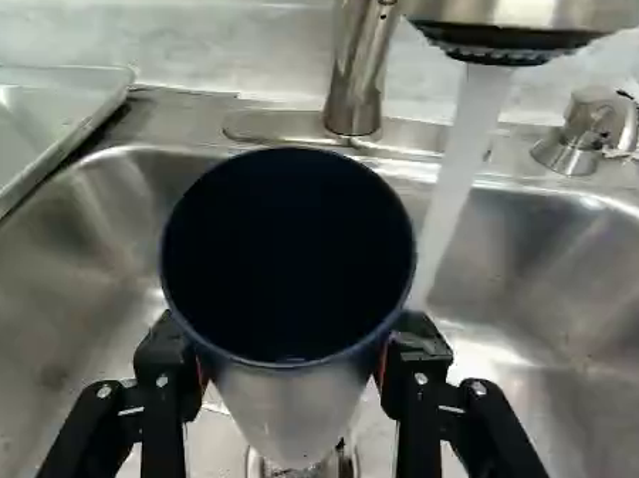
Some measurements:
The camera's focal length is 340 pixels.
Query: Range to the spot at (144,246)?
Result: Roughly 39.3 centimeters
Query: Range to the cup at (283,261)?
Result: Roughly 17.0 centimeters
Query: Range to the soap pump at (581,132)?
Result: Roughly 29.9 centimeters
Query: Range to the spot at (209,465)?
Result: Roughly 33.7 centimeters
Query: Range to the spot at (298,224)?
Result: Roughly 15.7 centimeters
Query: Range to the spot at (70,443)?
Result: Roughly 9.6 centimeters
